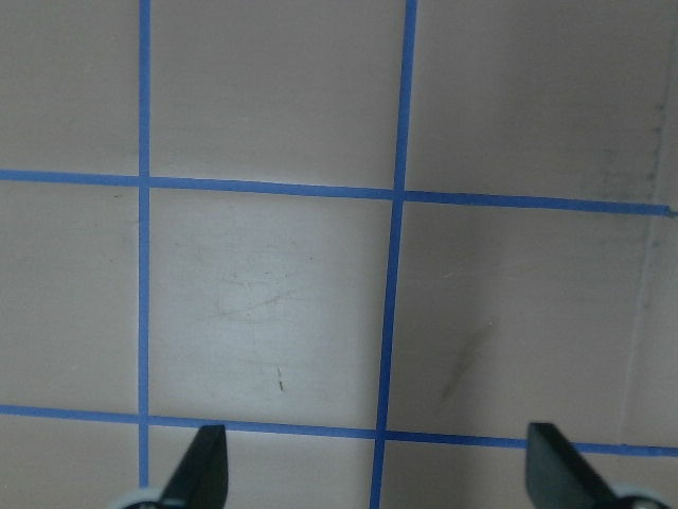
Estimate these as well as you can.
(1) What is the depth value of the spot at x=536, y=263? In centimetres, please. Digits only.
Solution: 46.8
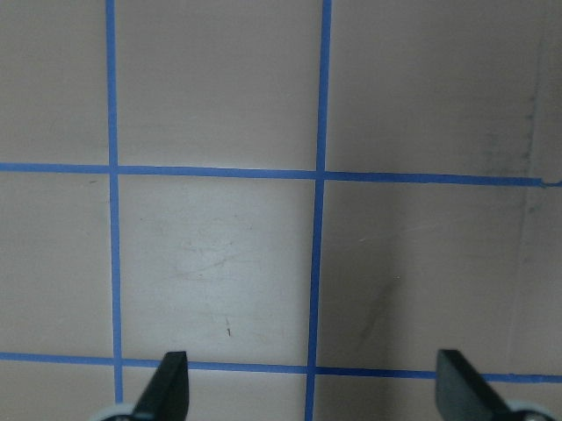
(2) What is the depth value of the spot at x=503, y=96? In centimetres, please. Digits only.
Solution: 45.4
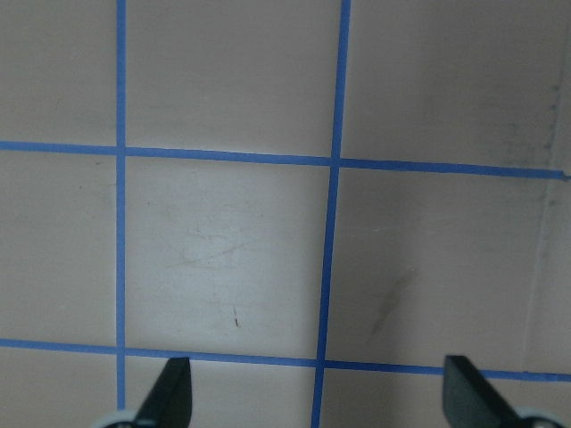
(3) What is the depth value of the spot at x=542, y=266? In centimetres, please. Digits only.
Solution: 47.3
